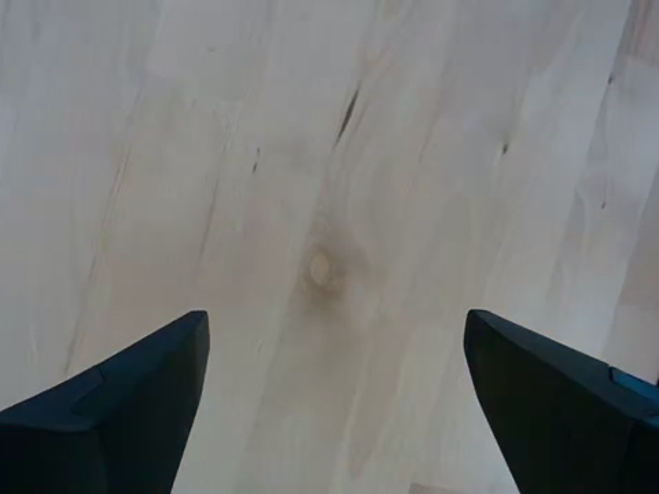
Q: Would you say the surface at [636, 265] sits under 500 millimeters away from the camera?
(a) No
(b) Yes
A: b
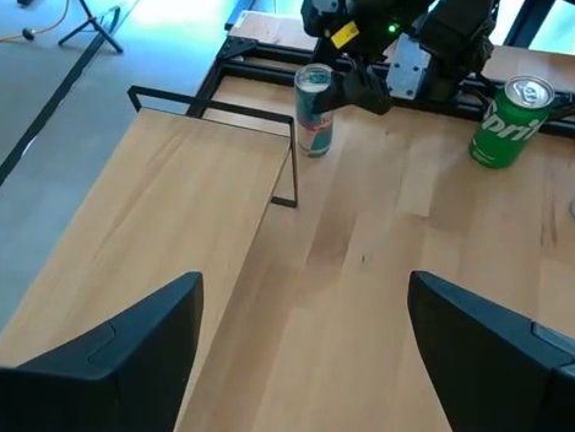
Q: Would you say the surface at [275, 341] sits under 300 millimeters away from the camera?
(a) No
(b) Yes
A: a
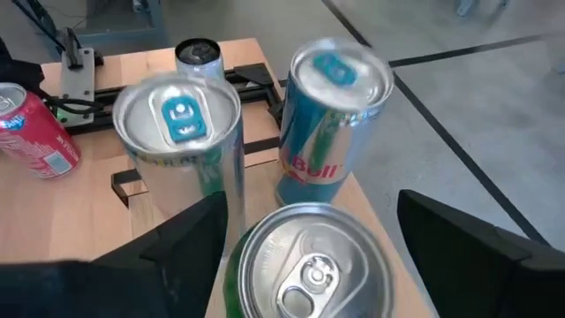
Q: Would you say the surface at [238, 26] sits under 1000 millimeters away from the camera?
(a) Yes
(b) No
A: b
